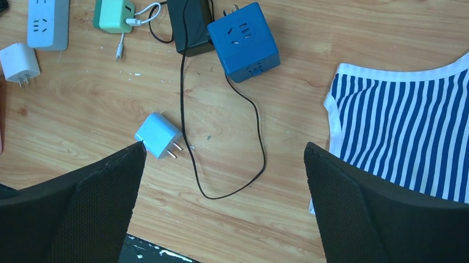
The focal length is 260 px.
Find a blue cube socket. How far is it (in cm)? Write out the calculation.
Location: (244, 41)
Edge pixels: (231, 12), (258, 75)
Size in pixels = sqrt((258 - 231)**2 + (75 - 12)**2) = 69 px
Physical size ~ 7.4 cm
Distance from the camera = focal length * physical size / size in pixels = 260 * 7.4 / 69 = 27.9 cm
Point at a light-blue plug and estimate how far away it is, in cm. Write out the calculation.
Location: (158, 136)
Edge pixels: (143, 123), (172, 147)
Size in pixels = sqrt((172 - 143)**2 + (147 - 123)**2) = 38 px
Physical size ~ 4.7 cm
Distance from the camera = focal length * physical size / size in pixels = 260 * 4.7 / 38 = 32.2 cm
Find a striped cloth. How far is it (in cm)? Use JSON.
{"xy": [430, 128], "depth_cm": 27.5}
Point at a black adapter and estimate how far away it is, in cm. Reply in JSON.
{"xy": [190, 20], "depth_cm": 31.0}
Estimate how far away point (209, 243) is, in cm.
32.9
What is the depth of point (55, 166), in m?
0.379
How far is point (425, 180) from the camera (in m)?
0.270
